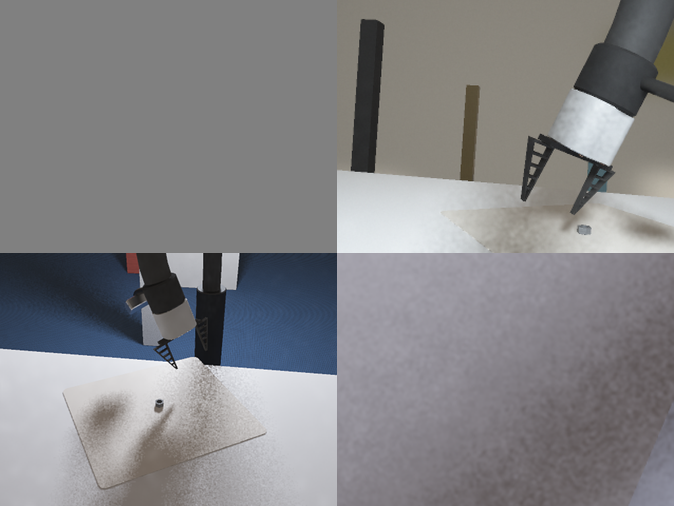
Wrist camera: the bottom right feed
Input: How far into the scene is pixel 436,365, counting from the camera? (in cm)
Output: 16.5
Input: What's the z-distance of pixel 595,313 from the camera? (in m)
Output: 0.166
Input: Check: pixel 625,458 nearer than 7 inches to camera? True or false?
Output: False
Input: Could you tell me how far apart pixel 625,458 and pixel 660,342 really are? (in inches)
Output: 2.0
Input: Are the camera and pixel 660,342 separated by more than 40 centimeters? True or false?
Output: False
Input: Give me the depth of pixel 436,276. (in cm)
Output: 14.6
